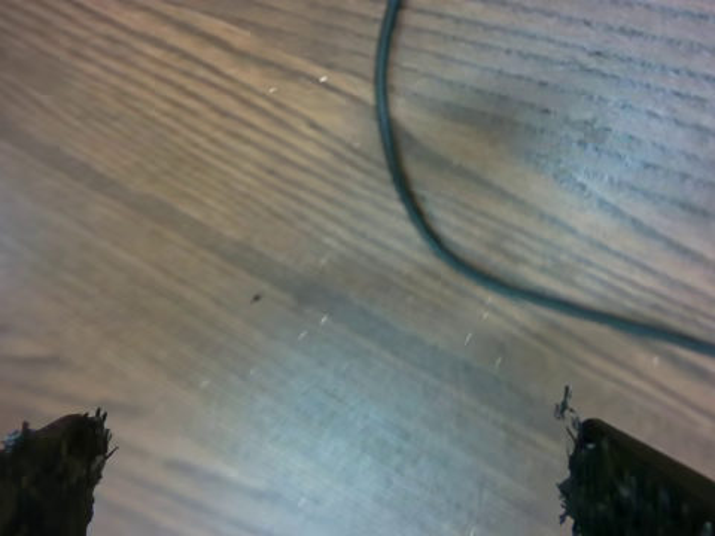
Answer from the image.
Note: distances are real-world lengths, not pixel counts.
1. The spot at (396, 423) is how far from the spot at (376, 118)? Answer in a sentence.
The spot at (376, 118) and the spot at (396, 423) are 0.113 metres apart.
2. The spot at (134, 57) is how far from the spot at (206, 469)? Answer in a sentence.
The spot at (206, 469) and the spot at (134, 57) are 0.176 metres apart.
3. The spot at (489, 33) is how far from the spot at (294, 173)? Answer in a sentence.
The spot at (294, 173) and the spot at (489, 33) are 0.081 metres apart.
4. Please tell me the depth of the spot at (489, 33) as seen from the camera. Answer in a sentence.
Seen from the camera, the spot at (489, 33) lies at a depth of 0.156 metres.
